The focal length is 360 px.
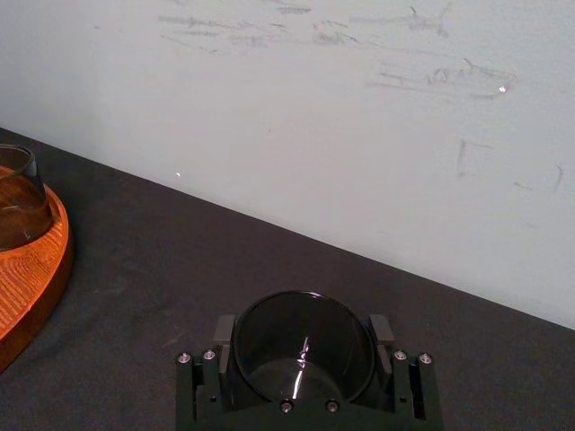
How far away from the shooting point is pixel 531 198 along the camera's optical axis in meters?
0.258

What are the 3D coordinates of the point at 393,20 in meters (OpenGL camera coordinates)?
(0.071, 0.137, -0.238)

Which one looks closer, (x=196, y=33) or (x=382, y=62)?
(x=382, y=62)

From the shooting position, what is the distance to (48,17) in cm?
35.6

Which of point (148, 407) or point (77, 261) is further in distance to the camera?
point (77, 261)

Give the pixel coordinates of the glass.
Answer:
[300, 347]

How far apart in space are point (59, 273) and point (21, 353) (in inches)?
2.32

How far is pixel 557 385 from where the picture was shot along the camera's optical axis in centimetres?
23.9

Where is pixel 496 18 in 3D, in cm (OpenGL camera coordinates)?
(12.8, 12.5, -21.7)

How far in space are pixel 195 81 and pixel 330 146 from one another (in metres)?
0.139

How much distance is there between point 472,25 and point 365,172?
4.93 inches

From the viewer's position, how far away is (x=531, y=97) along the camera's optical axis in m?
0.229

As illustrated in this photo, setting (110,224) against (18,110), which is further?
(18,110)

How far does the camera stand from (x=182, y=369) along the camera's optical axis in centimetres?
14.6

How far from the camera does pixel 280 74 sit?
0.288 metres

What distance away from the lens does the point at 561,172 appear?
0.243 metres

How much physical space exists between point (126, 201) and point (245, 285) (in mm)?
173

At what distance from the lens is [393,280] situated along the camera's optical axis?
31.2cm
